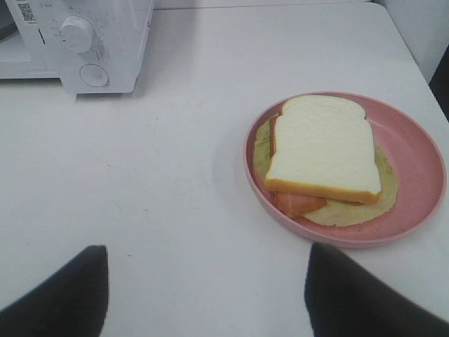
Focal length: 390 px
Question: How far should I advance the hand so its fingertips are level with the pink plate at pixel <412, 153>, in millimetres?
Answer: 312 mm

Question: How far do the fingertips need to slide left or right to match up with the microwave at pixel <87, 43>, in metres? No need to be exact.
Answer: left: 0.13 m

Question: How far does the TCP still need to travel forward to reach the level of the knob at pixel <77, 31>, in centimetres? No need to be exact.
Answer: 36 cm

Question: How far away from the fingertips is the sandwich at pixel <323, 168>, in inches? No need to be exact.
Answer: 11 in

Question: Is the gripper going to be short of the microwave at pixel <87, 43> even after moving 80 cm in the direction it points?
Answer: nope

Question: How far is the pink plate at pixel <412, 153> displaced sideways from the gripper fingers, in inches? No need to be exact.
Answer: right: 9 in

